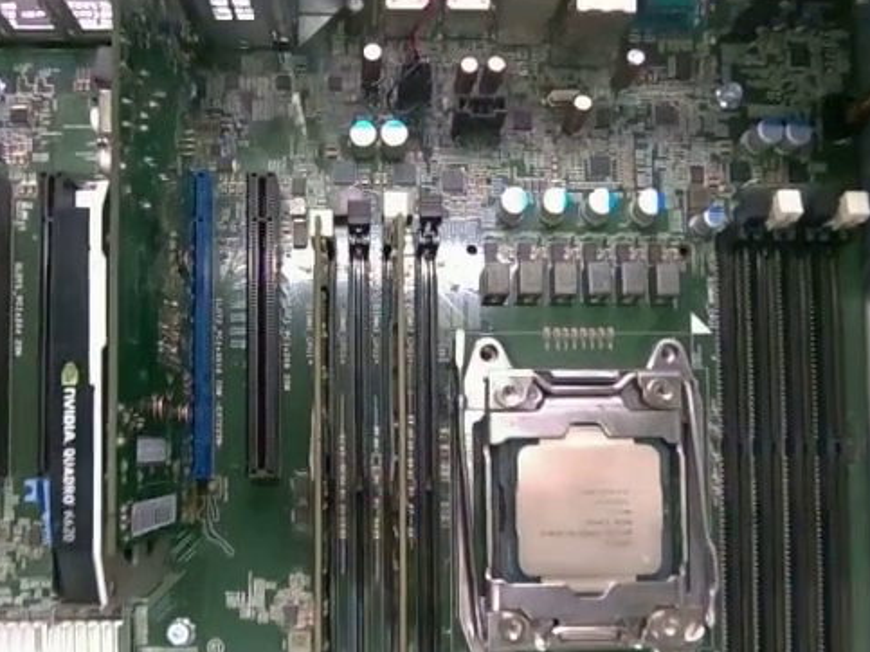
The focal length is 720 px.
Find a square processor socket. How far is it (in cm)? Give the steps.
Position in the image: (591, 499)
Endpoints: (589, 429), (589, 591)
Apparent size = 591 − 429 = 162 px
Physical size ≈ 4.8 cm
Depth = focal length × physical size / apparent size = 720 × 4.8 / 162 = 21.3 cm
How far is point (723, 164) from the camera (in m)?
0.222
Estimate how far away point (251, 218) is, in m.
0.209
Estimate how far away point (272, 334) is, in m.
0.213
